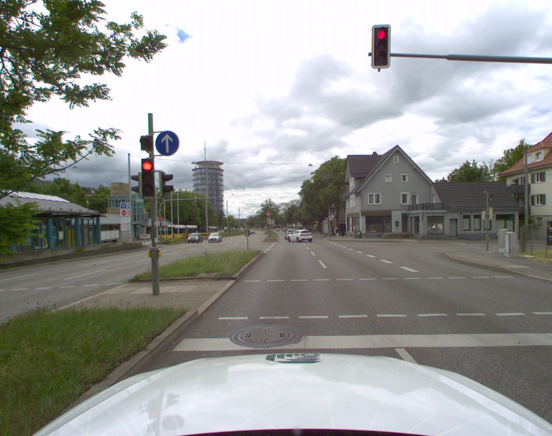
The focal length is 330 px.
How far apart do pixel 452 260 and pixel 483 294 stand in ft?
28.3

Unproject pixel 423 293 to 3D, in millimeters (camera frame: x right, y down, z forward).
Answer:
(3490, 1753, 7598)

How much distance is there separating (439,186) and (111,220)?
51365 millimetres

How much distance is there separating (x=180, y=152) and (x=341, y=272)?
655 cm

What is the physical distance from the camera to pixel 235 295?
25.5ft

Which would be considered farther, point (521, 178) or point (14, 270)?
point (521, 178)

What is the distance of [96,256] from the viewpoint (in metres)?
25.4

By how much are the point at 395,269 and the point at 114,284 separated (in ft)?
30.7

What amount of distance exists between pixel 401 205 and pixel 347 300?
3948cm

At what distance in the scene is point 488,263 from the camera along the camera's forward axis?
1239 cm

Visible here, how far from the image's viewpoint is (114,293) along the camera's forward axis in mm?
8198

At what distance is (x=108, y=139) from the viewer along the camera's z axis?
3.78 metres

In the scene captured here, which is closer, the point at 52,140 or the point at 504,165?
the point at 52,140

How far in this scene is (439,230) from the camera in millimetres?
38895

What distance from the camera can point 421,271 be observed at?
11.1 meters

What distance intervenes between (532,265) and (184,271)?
1183cm

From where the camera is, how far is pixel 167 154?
7.92 m

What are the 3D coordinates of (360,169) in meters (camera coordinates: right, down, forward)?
(12.17, -6.68, 46.79)

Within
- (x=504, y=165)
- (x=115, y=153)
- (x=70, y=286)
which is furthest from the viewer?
(x=504, y=165)

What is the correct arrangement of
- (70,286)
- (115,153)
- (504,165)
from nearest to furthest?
1. (115,153)
2. (70,286)
3. (504,165)

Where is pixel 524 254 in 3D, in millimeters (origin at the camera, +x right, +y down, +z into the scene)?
(11859, 1730, 15204)

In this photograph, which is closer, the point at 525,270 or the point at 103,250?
the point at 525,270

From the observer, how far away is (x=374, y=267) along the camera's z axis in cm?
1284
